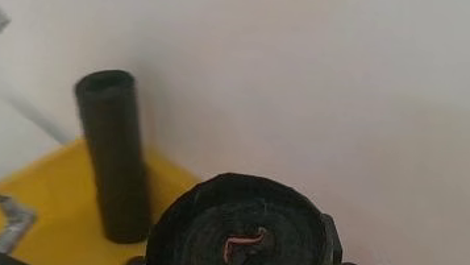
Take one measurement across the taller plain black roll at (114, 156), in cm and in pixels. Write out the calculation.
Real size ~ 3.8 cm
Edge pixels: (92, 159), (141, 153)
Size in pixels = sqrt((141 - 92)**2 + (159 - 153)**2) = 49 px
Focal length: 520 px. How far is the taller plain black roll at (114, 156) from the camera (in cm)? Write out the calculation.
Depth = focal length * real size / size in pixels = 520 * 3.8 / 49 = 40.3 cm
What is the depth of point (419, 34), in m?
0.246
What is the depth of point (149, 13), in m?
0.388
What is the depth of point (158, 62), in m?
0.409
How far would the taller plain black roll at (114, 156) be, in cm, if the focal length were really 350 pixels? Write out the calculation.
Depth = focal length * real size / size in pixels = 350 * 3.8 / 49 = 27.1 cm
